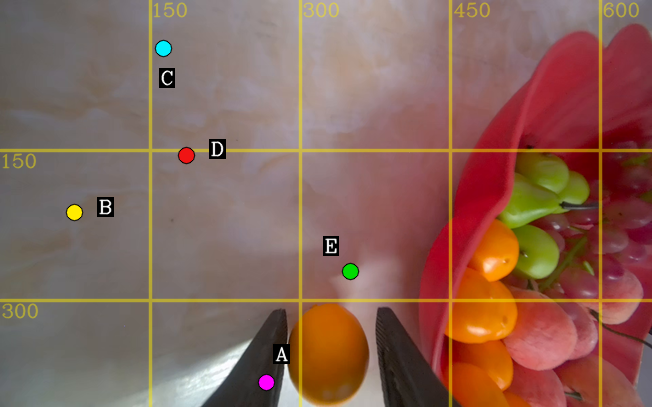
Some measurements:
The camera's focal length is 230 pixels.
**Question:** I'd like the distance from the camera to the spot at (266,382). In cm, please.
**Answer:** 7.0 cm

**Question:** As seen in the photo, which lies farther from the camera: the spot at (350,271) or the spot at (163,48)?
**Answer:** the spot at (350,271)

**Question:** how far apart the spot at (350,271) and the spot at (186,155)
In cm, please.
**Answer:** 8.4 cm

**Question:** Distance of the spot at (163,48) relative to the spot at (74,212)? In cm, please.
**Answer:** 5.5 cm

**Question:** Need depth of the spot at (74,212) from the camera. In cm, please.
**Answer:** 6.9 cm

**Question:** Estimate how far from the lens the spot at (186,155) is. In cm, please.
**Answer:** 7.9 cm

